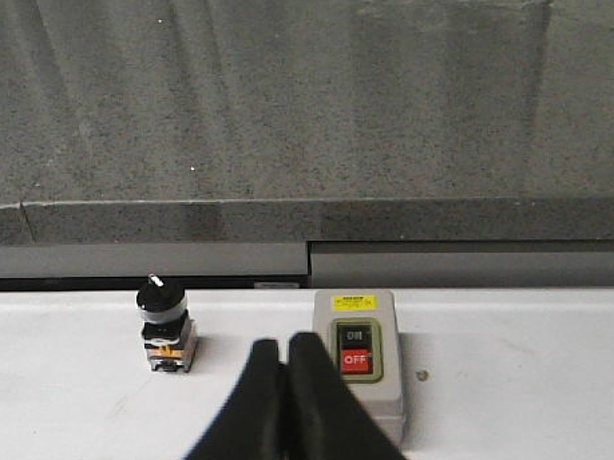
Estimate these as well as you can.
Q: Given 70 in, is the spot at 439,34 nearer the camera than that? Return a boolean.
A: True
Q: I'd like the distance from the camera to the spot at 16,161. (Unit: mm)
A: The depth is 565 mm.
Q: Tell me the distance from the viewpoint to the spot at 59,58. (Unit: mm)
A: Looks like 757 mm.
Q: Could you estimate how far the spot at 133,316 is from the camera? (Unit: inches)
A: Depth: 21.2 in.
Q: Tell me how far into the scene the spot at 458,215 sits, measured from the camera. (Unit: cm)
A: Somewhere near 49.4 cm.
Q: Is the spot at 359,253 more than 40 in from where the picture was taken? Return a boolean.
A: False
